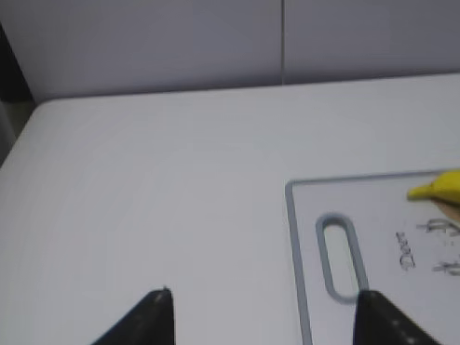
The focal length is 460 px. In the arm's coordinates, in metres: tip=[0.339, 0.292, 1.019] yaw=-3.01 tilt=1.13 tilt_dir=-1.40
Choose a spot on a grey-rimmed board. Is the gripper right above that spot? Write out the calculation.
Grey-rimmed board: at (384, 226)
Spot straight below the gripper: below the picture
Gap right in the picture ≈ 0.118 m
Gap up in the picture ≈ 0.267 m
Picture right, in the arm's axes = (cos(yaw), sin(yaw)) = (cos(-3.01), sin(-3.01)) = (-0.991, -0.131)
Picture up, in the arm's axes = (-sin(yaw), cos(yaw)) = (0.131, -0.991)
Move = gap right × picture right + gap up × picture up = 0.118 × (-0.991, -0.131) + 0.267 × (0.131, -0.991) = (-0.082, -0.280) m
Target = tip + move = (0.339, 0.292) + (-0.082, -0.280) = (0.257, 0.012) m
Distance to move = √((-0.082)² + (-0.280)²) = 0.292 m
Lined up (within 0.02 m)? 0.292 ≥ 0.02, so no
